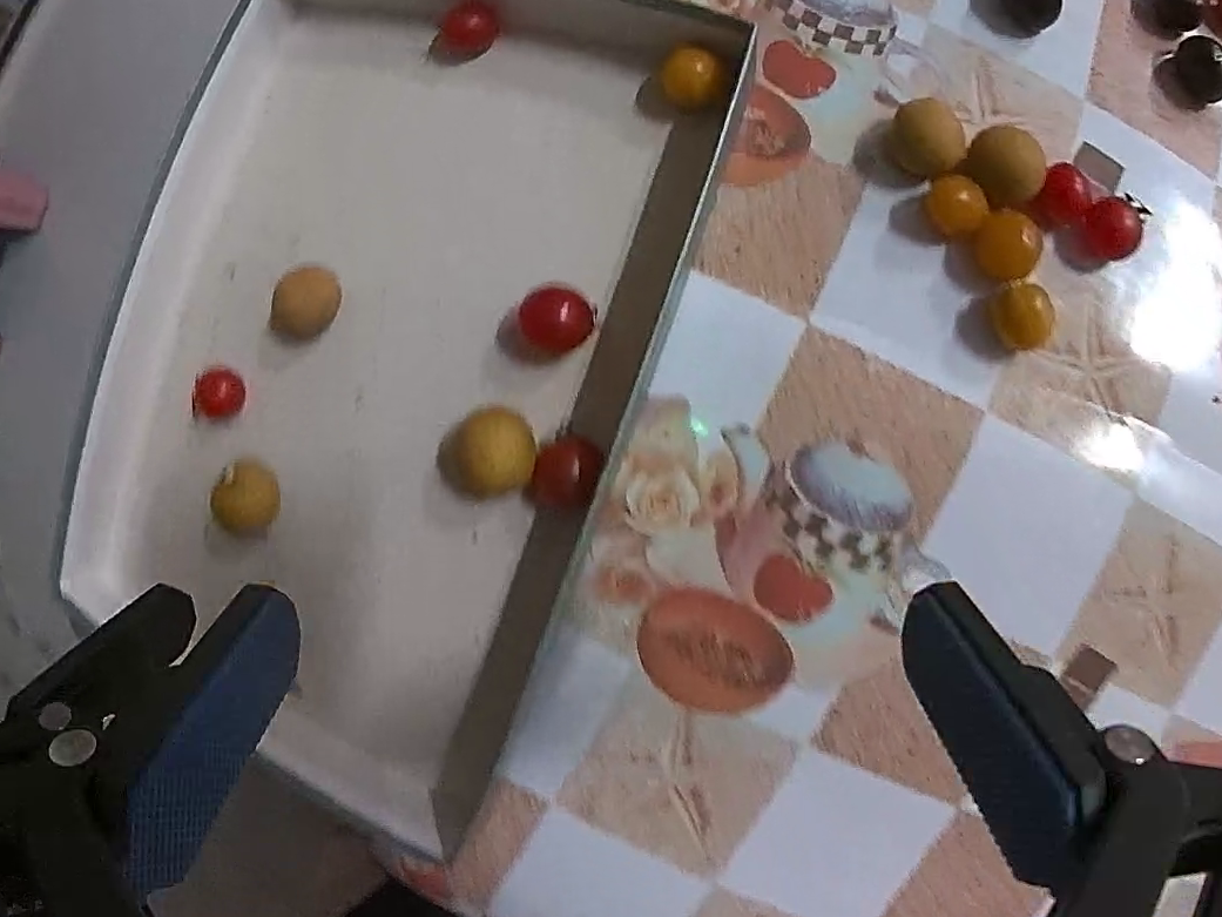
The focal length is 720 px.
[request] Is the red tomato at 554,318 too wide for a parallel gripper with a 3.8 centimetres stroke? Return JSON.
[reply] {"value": false}
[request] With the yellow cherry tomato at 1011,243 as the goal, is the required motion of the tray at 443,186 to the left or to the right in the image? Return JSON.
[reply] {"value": "right"}
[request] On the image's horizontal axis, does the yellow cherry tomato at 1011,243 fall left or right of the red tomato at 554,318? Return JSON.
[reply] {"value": "right"}
